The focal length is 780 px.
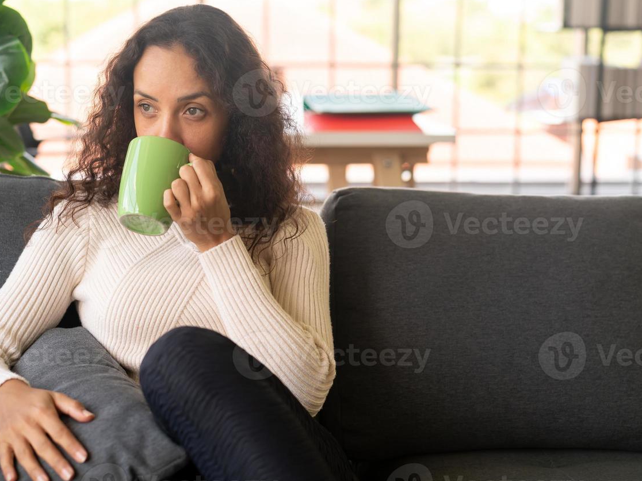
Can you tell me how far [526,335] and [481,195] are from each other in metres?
0.30

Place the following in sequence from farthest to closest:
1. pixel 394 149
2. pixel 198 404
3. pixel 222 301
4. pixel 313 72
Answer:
pixel 313 72 > pixel 394 149 > pixel 222 301 > pixel 198 404

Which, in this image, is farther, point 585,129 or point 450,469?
point 585,129

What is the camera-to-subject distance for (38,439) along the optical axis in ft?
3.14

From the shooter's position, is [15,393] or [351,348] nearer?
[15,393]

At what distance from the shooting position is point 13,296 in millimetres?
1197

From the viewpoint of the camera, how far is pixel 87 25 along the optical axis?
25.4 feet

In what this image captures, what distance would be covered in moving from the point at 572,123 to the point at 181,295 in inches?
176

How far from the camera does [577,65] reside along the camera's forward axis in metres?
4.38

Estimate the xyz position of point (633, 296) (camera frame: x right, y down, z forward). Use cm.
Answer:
(58, 10, 148)

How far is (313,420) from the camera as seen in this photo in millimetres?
1114

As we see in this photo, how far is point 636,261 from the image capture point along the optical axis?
1501 mm

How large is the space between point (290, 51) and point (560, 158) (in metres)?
3.28

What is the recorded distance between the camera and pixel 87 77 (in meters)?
5.75

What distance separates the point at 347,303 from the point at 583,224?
0.49 m

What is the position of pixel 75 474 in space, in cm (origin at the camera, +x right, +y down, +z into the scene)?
(-30, 28, 94)

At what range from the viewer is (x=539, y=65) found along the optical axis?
602cm

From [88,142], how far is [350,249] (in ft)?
1.74

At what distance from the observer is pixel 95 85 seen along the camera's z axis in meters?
1.49

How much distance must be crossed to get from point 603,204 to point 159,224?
2.95 ft

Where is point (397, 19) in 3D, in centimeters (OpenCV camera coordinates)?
(50, -144, 511)

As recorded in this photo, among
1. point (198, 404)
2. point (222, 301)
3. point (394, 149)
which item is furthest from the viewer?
point (394, 149)
